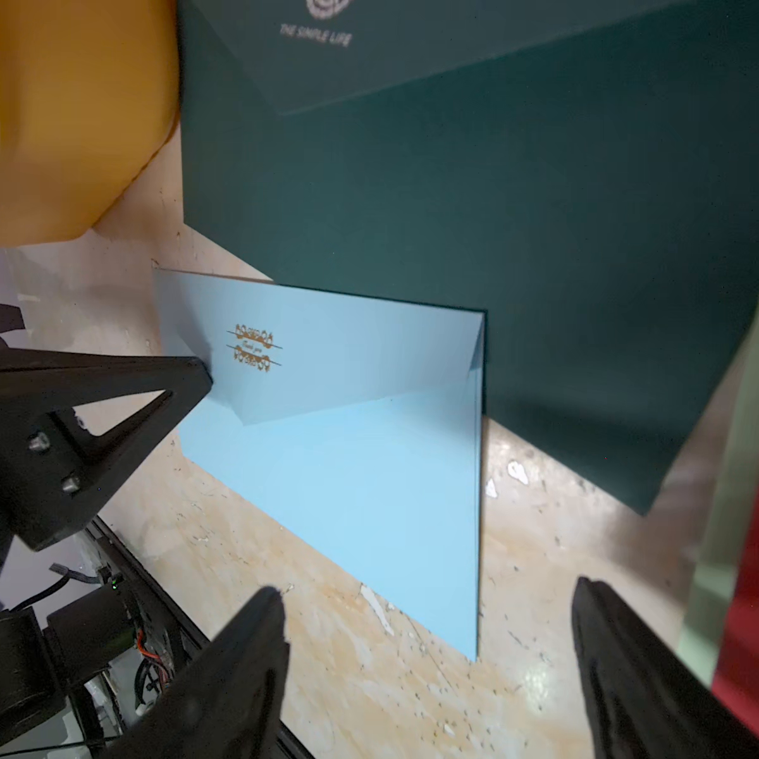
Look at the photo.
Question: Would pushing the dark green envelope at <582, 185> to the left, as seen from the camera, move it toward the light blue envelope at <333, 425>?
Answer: yes

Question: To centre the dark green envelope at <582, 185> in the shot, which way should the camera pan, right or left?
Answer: right

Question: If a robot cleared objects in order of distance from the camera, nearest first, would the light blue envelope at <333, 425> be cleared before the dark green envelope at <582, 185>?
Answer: no

